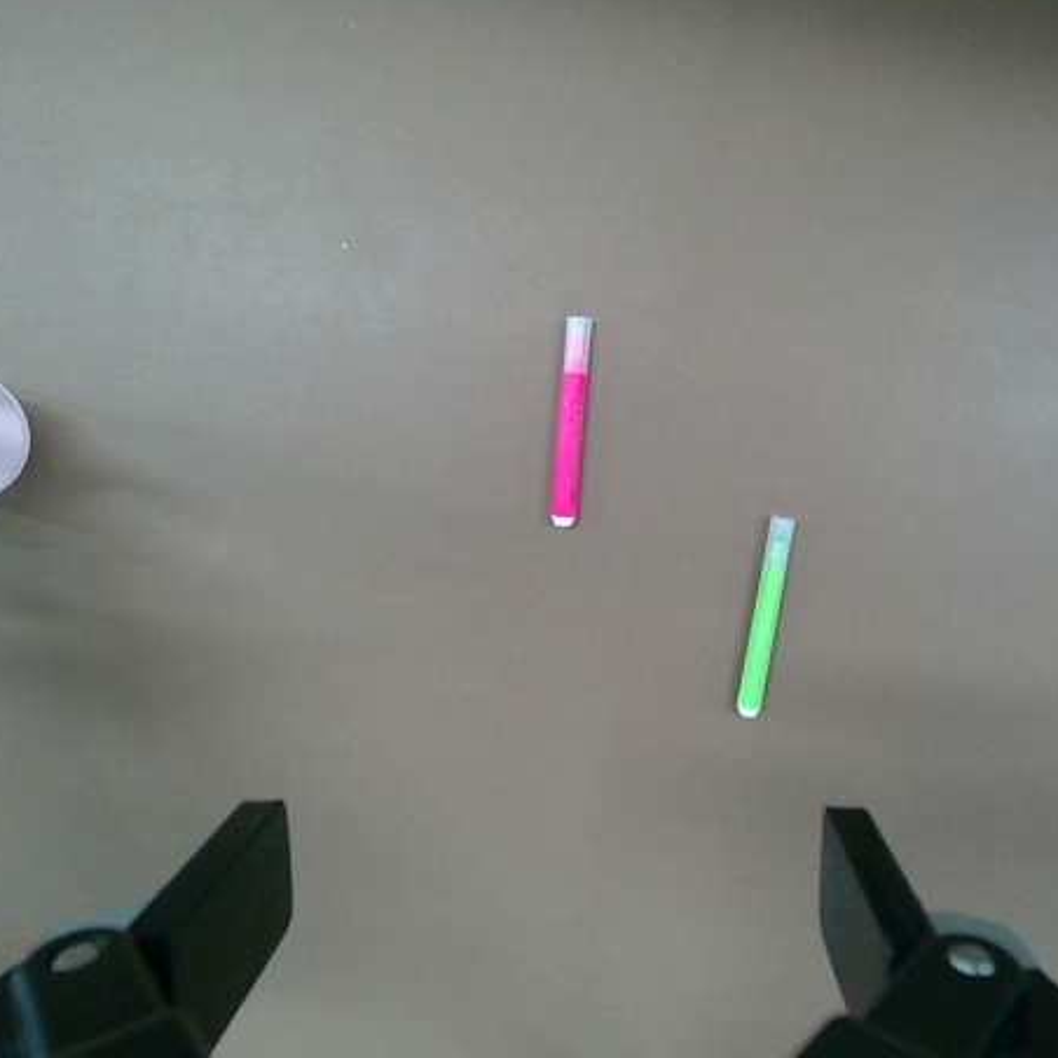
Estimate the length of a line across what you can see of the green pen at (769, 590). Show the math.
True size: about 13.2 cm
Edges: (747, 717), (782, 519)
Size in pixels = sqrt((782 - 747)^2 + (717 - 519)^2) = 201 px
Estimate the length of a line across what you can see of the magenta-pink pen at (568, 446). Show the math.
True size: about 13.2 cm
Edges: (563, 526), (578, 318)
Size in pixels = sqrt((578 - 563)^2 + (526 - 318)^2) = 209 px
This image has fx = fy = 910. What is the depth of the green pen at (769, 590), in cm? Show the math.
Depth = focal length * true size / size in pixels = 910 * 13.2 / 201 = 59.8 cm
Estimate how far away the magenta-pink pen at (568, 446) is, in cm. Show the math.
Depth = focal length * true size / size in pixels = 910 * 13.2 / 209 = 57.5 cm
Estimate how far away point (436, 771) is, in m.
0.60
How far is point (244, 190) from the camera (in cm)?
57.0
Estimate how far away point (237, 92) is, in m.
0.57
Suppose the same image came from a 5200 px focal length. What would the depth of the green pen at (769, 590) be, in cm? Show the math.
Depth = focal length * true size / size in pixels = 5200 * 13.2 / 201 = 341.5 cm
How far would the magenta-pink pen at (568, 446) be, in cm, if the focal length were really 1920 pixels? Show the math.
Depth = focal length * true size / size in pixels = 1920 * 13.2 / 209 = 121.3 cm
